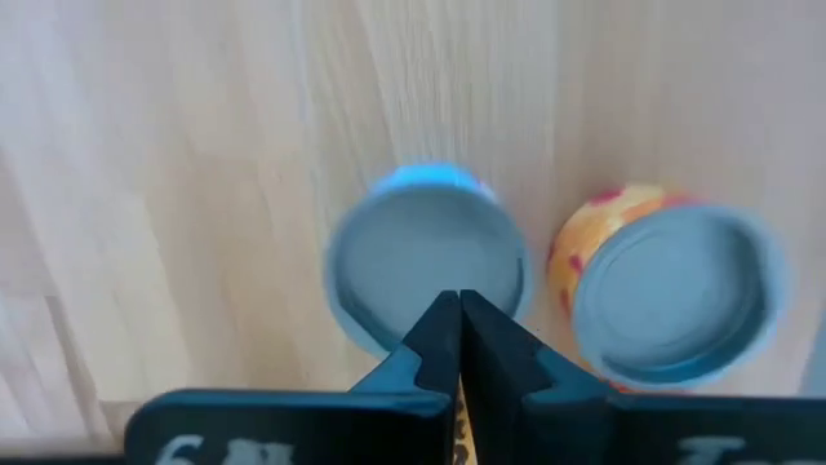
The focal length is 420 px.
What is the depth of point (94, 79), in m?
0.289
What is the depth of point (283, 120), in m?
0.296
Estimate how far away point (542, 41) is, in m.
0.141
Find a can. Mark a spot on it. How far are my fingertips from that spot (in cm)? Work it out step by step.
Where the fingertips would meet: at (455, 309), depth ~ 11.0 cm
Can: at (666, 265), depth ~ 13.3 cm
Forward = object depth - fingertip depth = 13.3 - 11.0 = 2.3 cm
Right of the fingertips ~ 7.0 cm
Down from the fingertips ~ -1.0 cm
Distance = sqrt(forward**2 + right**2 + down**2) = sqrt(2.3**2 + 7.0**2 + (-1.0)**2) = 7.4 cm
